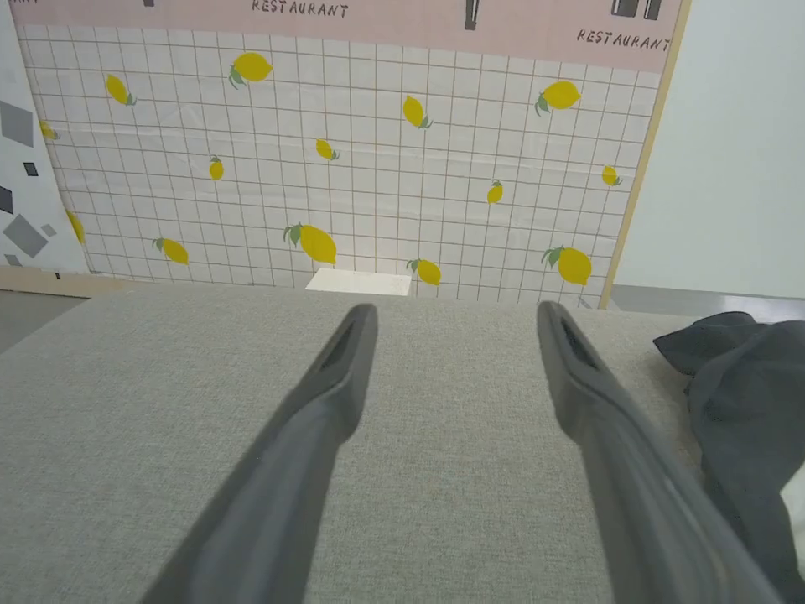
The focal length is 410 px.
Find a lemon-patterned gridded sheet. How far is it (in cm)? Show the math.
Location: (287, 153)
Edge pixels: (49, 147), (631, 183)
Size in the image = √((631 − 49)² + (183 − 147)²) = 583 px
True size ≈ 124.7 cm
Depth = focal length × true size / size in the image = 410 × 124.7 / 583 = 87.7 cm
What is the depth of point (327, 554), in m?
0.20
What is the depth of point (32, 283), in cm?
102.2
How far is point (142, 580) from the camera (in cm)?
18.3
